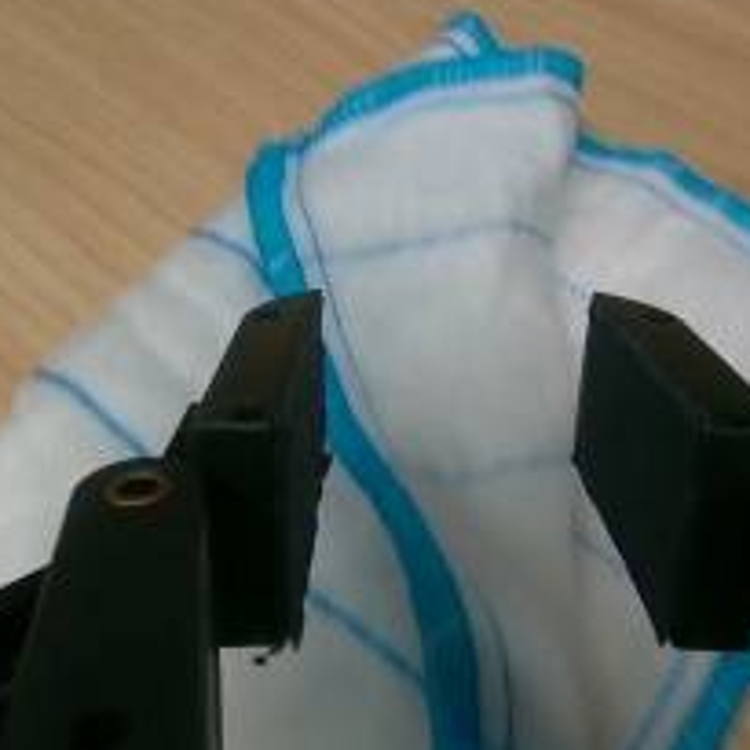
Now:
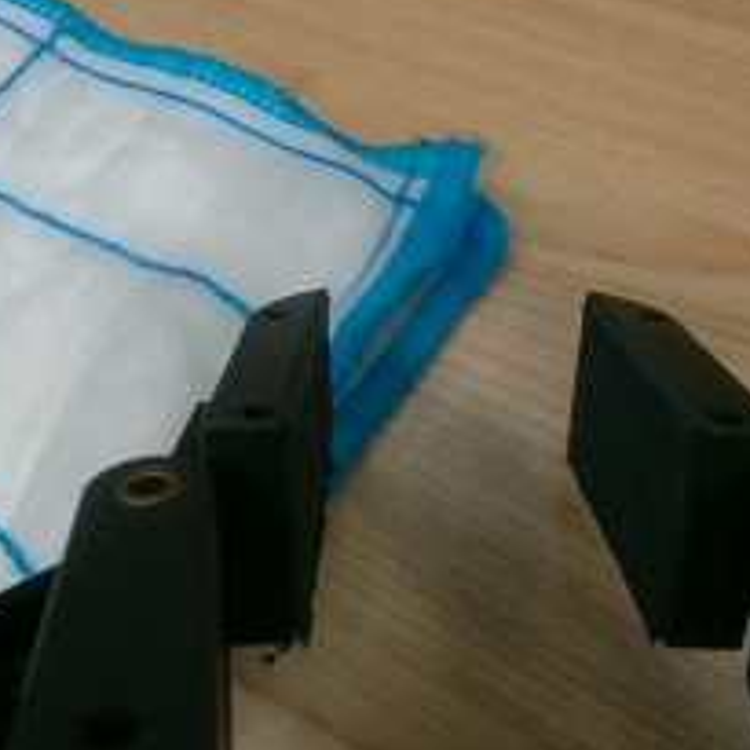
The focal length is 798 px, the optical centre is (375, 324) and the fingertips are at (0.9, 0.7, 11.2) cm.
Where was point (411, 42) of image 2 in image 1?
out of view
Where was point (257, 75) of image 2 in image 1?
[707, 180]
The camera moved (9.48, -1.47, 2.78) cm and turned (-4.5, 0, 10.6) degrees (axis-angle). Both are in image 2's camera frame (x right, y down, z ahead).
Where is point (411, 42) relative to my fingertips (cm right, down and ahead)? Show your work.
Match in image 1: out of view, so can't triangulate
Depth by eye ≈ 16.3 cm
Right of the camera = (x - centre x) · depth / focal length = (411 - 375) · 16.3 / 798 = 0.7 cm
Down from the camera = (y - centre y) · depth / focal length = (42 - 324) · 16.3 / 798 = -5.8 cm
Offset = (right, down, depth) - fingertips = (0.7, -5.8, 16.3) - (0.9, 0.7, 11.2) = (-0.2, -6.5, 5.1) cm
Between the fingers? no
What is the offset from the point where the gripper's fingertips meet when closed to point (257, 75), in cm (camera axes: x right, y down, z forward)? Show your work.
Match in image 1: (707, 180)
Lens distortion: small
With the camera's turn undone = (707, 180) rotated by (4.5, 0, -10.6) degrees = (675, 54)
Disparity in x = 675 - 257 = 418 px
Pixels from centre = 675 - 375 = 300 px
Depth = (focal length · move right - pixels from centre · move ahead) / disparity = (798 · 9.48 - 300 · 2.78) / 418 = (7565.04 - 834) / 418 = 6731.04 / 418 = 16.1 cm
Right of the camera = (x - centre x) · depth / focal length = (257 - 375) · 16.1 / 798 = -2.4 cm
Down from the camera = (y - centre y) · depth / focal length = (75 - 324) · 16.1 / 798 = -5.0 cm
Offset = (right, down, depth) - fingertips = (-2.4, -5.0, 16.1) - (0.9, 0.7, 11.2) = (-3.3, -5.7, 4.9) cm
Between the fingers? no
